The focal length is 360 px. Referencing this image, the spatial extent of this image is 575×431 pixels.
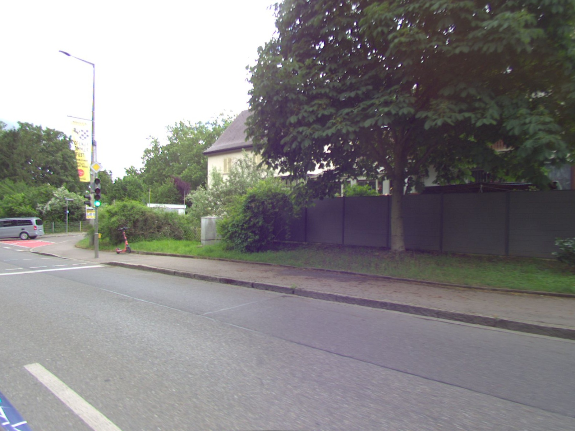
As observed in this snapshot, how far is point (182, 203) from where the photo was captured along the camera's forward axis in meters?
51.8

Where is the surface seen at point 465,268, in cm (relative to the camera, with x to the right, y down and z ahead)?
(445, 128, 916)

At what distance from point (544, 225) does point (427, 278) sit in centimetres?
434

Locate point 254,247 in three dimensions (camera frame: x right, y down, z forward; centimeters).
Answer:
(-134, 127, 1465)

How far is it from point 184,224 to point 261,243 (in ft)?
28.9

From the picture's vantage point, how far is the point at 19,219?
3107 centimetres

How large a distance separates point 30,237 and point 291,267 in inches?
1210

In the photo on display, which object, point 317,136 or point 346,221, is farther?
point 346,221

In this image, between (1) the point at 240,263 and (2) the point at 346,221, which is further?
(2) the point at 346,221

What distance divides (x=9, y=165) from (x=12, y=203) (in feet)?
38.4

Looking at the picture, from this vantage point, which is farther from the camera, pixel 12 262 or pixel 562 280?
pixel 12 262

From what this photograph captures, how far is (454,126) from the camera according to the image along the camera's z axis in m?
9.96

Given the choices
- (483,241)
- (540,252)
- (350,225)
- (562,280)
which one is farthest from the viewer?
(350,225)

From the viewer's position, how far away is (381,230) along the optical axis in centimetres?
1317

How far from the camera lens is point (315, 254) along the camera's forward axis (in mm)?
12573

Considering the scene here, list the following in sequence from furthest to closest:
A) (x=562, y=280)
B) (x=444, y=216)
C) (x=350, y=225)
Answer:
(x=350, y=225) → (x=444, y=216) → (x=562, y=280)

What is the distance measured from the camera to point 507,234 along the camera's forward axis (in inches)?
422

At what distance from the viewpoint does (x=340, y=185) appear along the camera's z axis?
12.5 m

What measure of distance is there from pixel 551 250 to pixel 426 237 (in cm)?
333

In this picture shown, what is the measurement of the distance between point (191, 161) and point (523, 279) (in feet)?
229

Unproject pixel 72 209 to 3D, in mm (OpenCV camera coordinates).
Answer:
(-22825, -608, 37271)

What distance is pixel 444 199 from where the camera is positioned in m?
11.8

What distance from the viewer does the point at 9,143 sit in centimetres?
4492
